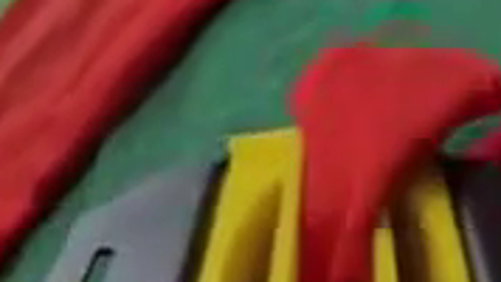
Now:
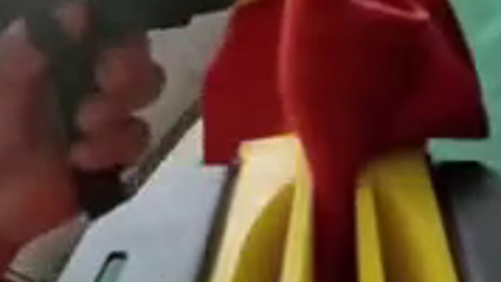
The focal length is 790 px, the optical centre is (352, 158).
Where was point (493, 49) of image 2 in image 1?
out of view
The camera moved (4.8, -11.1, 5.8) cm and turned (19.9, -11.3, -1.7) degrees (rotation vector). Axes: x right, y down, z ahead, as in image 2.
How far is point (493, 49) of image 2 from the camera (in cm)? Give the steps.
Same point in image 1: out of view, so can't triangulate
Depth by eye ≈ 41.0 cm
